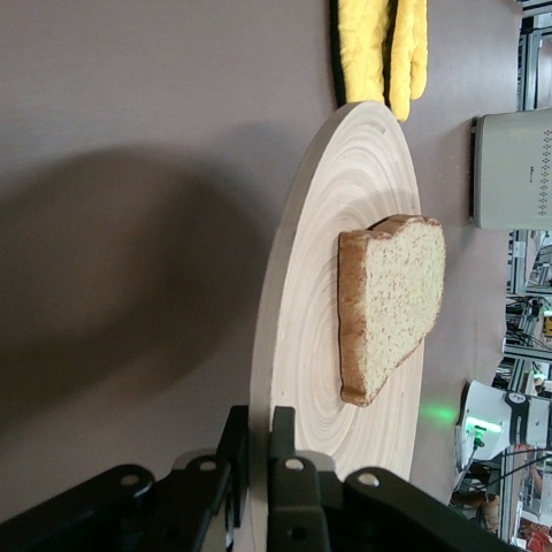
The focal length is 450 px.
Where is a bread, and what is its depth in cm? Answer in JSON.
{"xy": [393, 261], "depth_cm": 24.4}
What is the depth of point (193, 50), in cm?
27.7
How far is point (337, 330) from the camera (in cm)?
23.0
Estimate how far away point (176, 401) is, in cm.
29.0
